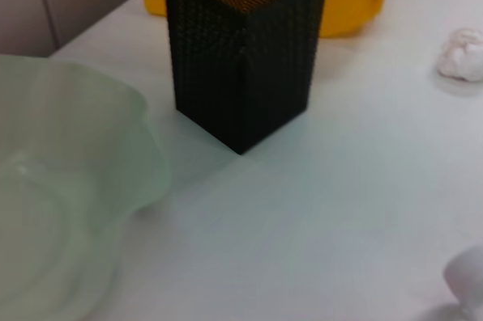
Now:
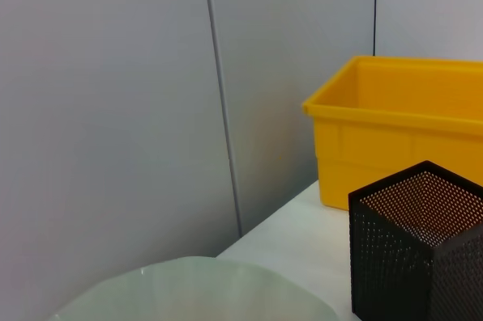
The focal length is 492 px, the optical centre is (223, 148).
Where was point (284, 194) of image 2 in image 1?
[109, 10]
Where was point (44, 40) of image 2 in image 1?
out of view
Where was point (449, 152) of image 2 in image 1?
out of view
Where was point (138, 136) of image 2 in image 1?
out of view
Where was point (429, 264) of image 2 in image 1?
[244, 32]
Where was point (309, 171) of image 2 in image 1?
out of view
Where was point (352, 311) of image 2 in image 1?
[176, 109]
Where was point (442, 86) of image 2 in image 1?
out of view
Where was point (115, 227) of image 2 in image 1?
out of view
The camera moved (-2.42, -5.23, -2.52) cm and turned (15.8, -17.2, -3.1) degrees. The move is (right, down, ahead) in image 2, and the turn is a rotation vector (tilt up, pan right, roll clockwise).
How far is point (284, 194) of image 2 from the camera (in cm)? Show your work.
In image 1: (109, 10)
Lens distortion: small
Without the rotation = (109, 10) rotated by (-15.8, 17.2, 3.1) degrees = (265, 150)
Shift in y = 150 - 194 = -44 px
Pixels from centre = 150 - 148 = 2 px
Depth = (focal length × move down - pixels from centre × move ahead) / shift = (492 × (-5.23) - 2 × (-2.52)) / (-44) = (-2573.16 - (-5.04)) / (-44) = -2568.12 / (-44) = 58.4 cm
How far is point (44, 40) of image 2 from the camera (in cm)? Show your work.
In image 1: out of view, so can't triangulate
Depth ≈ 31.8 cm
